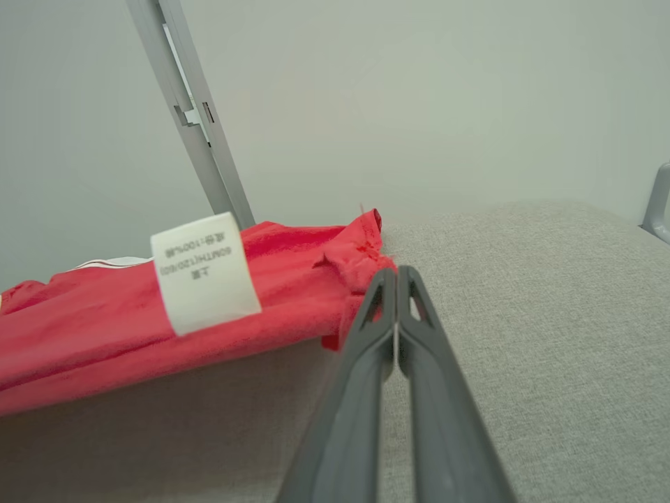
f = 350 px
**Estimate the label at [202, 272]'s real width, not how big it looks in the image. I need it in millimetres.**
26

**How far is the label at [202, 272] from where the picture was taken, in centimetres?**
10.2

